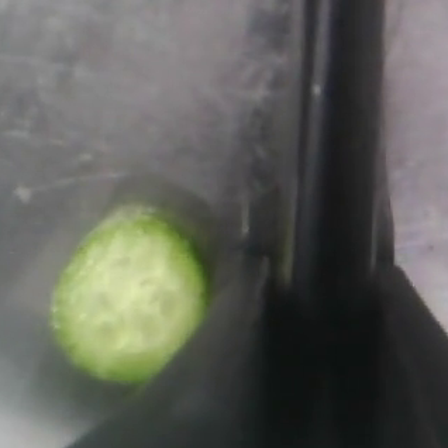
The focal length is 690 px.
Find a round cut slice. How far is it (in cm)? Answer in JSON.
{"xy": [127, 296], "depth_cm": 11.0}
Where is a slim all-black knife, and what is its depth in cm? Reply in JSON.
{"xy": [333, 71], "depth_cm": 10.4}
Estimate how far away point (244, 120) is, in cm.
11.1
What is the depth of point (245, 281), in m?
0.110
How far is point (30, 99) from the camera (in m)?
0.109
